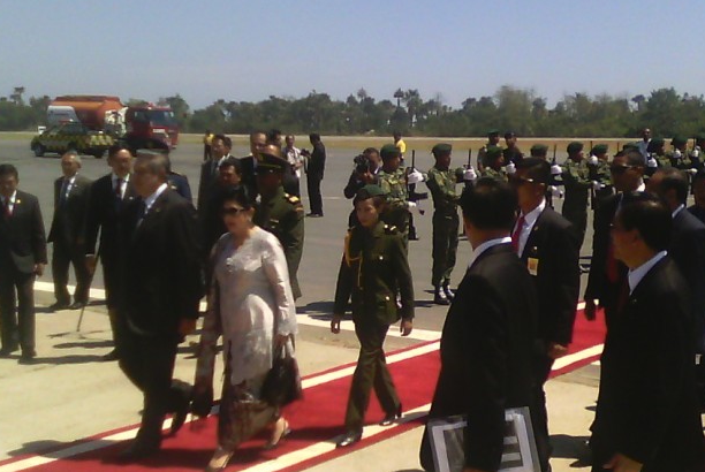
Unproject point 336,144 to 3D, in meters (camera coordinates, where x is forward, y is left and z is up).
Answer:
(72.23, 1.18, 6.97)

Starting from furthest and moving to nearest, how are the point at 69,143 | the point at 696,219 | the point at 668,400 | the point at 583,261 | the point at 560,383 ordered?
the point at 69,143
the point at 583,261
the point at 560,383
the point at 696,219
the point at 668,400

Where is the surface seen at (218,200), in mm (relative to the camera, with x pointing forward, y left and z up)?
(6610, 929, 244)

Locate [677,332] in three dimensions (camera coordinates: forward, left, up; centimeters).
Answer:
(335, -116, -34)

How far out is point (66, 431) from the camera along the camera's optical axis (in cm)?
693

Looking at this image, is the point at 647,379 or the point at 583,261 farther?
the point at 583,261

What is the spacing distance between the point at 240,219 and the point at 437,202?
233 inches

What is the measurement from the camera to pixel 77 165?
10.6 meters

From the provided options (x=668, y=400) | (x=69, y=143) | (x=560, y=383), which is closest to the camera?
(x=668, y=400)

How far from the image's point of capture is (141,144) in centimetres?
4885

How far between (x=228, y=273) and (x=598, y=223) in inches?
117

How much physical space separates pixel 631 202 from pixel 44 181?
30.6m

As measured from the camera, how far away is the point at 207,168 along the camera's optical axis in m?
10.2

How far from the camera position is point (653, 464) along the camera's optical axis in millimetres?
3517

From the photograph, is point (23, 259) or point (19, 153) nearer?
point (23, 259)

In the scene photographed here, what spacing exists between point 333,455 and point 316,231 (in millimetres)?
12554

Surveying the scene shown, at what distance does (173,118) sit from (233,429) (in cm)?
4935

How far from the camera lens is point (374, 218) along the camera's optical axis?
20.9 feet

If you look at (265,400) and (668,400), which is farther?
(265,400)

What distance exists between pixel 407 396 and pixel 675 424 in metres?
4.22

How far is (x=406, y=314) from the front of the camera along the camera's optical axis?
21.0 ft

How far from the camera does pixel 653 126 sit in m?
71.8

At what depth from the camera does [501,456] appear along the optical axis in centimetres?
329
